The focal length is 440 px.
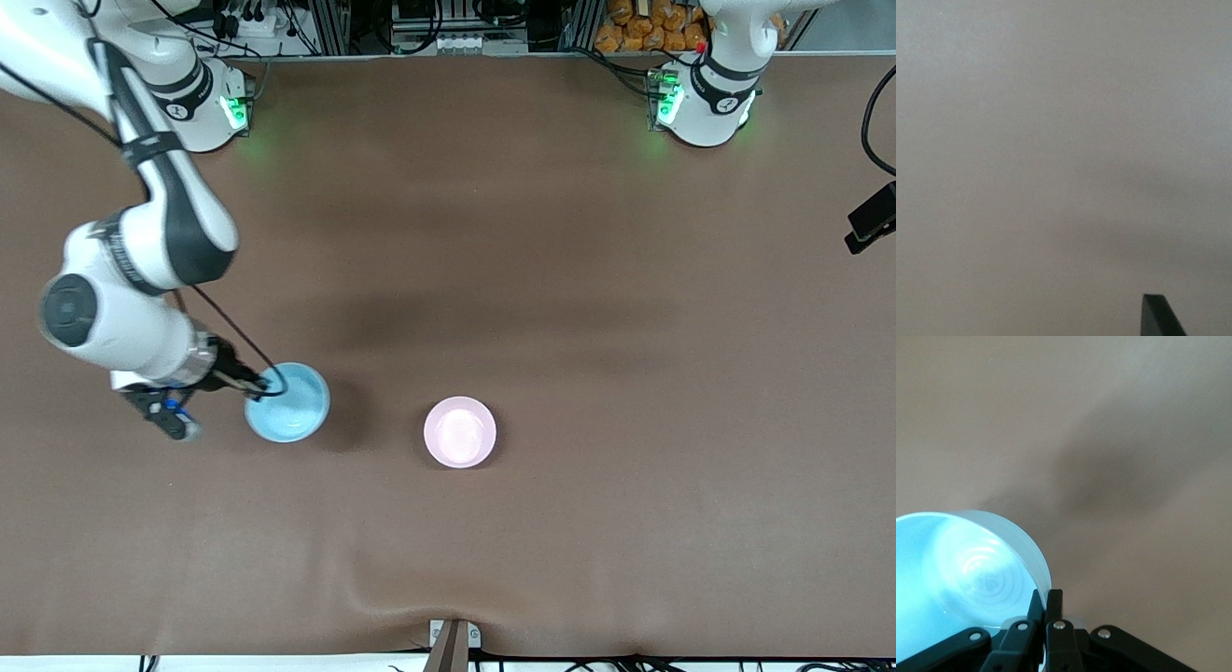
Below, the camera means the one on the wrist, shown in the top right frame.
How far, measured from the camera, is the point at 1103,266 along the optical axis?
25.49 inches

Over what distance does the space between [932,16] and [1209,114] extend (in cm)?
41.0

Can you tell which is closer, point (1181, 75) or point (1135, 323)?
point (1181, 75)

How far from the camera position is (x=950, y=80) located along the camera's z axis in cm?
59.4

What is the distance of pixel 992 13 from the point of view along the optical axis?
584 millimetres

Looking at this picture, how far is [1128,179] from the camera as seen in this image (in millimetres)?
630

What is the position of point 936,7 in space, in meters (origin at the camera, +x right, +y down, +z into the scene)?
(-0.174, -0.220, 0.578)

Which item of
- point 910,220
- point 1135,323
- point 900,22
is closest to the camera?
point 900,22

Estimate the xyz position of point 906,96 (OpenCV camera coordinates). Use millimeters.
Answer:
(-221, -100, 595)

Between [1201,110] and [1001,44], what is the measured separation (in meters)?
0.294

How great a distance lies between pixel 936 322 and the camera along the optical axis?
2.124ft

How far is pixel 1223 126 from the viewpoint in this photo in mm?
625

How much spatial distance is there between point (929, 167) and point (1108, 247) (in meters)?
0.284

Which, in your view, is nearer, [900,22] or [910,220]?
[900,22]

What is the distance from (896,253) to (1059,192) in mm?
257

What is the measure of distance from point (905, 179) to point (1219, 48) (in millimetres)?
479

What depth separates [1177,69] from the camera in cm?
61.0

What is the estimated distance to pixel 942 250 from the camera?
631mm

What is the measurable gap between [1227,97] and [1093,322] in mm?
380

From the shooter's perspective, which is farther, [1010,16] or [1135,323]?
[1135,323]

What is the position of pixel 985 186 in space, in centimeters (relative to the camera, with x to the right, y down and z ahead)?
(-11.4, 2.6, 62.0)

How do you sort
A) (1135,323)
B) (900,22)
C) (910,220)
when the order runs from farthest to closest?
(1135,323), (910,220), (900,22)

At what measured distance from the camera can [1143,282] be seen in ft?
2.147
